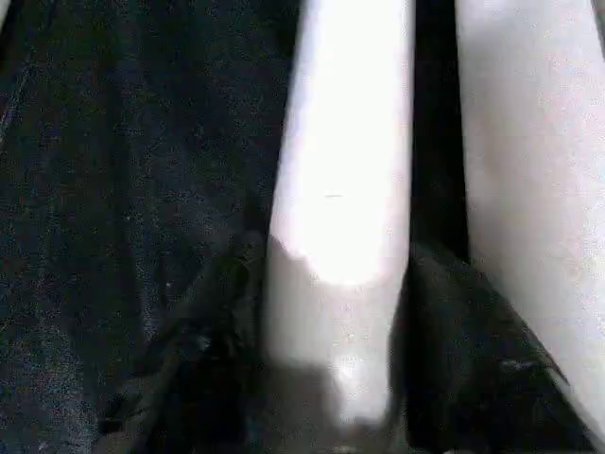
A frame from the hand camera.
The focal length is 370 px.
how far away is the surface at (396, 305) from the loose leg at pixel (345, 171) -> 37 millimetres
Quick check: how far is the surface at (327, 416) from the surface at (329, 377)? -> 8 millimetres
Depth to the loose leg at pixel (345, 171), please. -> 99 millimetres
please estimate depth for the surface at (347, 273) -> 93 millimetres
Depth to the surface at (327, 416), please. -> 84 millimetres
